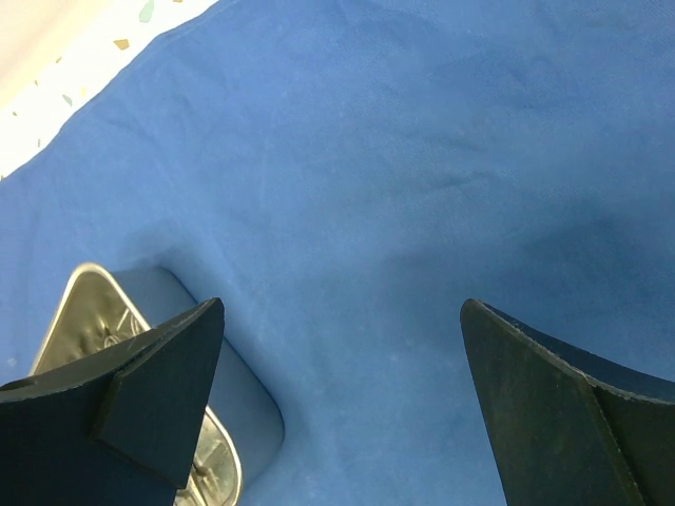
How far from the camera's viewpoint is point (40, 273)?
13.25 inches

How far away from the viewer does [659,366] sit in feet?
0.458

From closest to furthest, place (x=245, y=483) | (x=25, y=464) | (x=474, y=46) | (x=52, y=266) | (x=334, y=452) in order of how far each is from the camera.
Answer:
(x=25, y=464)
(x=474, y=46)
(x=245, y=483)
(x=334, y=452)
(x=52, y=266)

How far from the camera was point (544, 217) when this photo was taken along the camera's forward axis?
0.153 meters

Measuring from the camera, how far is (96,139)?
27.7 centimetres

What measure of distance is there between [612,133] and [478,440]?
0.424 ft

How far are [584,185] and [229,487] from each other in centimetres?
24.8

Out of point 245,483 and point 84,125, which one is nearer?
point 245,483

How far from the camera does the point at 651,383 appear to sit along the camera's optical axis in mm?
74

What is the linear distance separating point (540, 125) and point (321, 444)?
0.590 ft

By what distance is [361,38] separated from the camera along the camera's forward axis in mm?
180

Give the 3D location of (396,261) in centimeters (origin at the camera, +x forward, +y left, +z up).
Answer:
(18.4, -2.2, -0.1)

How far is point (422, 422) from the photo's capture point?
18.6cm

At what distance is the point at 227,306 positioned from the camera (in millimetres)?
236

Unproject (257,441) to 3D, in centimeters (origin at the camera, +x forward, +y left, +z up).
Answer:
(20.2, 4.3, -8.9)

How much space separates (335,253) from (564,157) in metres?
0.103

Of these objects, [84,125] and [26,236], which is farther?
[26,236]

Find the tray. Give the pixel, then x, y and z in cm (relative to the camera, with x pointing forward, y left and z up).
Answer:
[96, 317], at (26.6, 16.1, -3.8)
